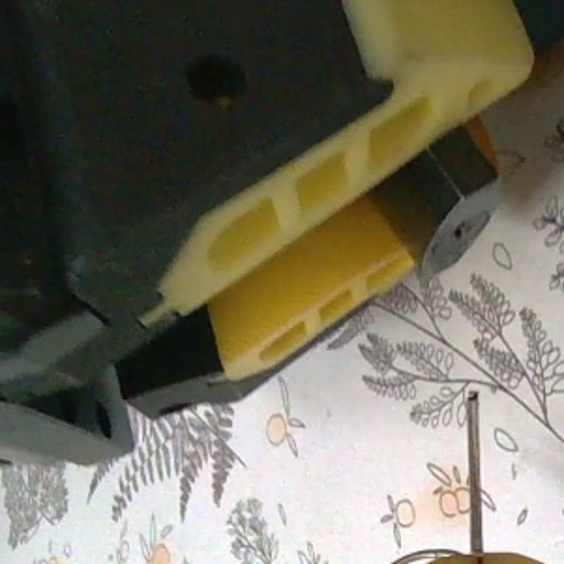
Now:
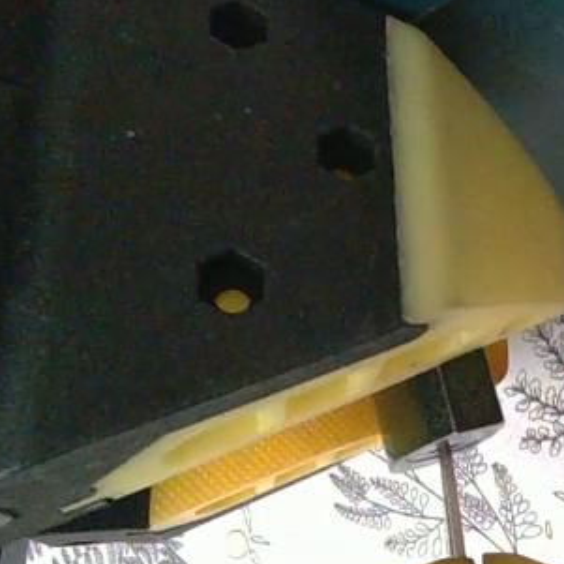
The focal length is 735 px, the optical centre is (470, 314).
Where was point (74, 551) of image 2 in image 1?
[147, 449]
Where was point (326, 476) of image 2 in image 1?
[356, 343]
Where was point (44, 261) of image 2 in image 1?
moved
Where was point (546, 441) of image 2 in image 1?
out of view
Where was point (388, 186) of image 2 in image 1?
moved
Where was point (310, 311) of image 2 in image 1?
moved
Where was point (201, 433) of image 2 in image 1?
moved
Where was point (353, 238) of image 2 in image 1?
moved
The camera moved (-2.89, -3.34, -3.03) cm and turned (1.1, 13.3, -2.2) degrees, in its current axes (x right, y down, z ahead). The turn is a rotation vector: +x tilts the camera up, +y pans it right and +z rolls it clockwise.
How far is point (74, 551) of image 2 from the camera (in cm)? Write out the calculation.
In image 1: (147, 449)
Lens distortion: small
Corrected for the turn = (147, 449) rotated by (-1.1, -13.3, 2.2) degrees = (-93, 467)
Shift in x = -93 − 74 = -167 px
Pixels from centre = -93 − 470 = -563 px
Depth = (focal length × move right − pixels from centre × move ahead) / shift = (735 × (-2.89) − (-563) × (-3.03)) / (-167) = (-2124.15 − 1705.89) / (-167) = -3830.04 / (-167) = 22.9 cm
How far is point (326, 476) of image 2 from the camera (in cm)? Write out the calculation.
In image 1: (356, 343)
Lens distortion: small
Corrected for the turn = (356, 343) rotated by (-1.1, -13.3, 2.2) degrees = (170, 351)
Shift in x = 170 − 326 = -156 px
Pixels from centre = 170 − 470 = -300 px
Depth = (focal length × move right − pixels from centre × move ahead) / shift = (735 × (-2.89) − (-300) × (-3.03)) / (-156) = (-2124.15 − 909) / (-156) = -3033.15 / (-156) = 19.4 cm
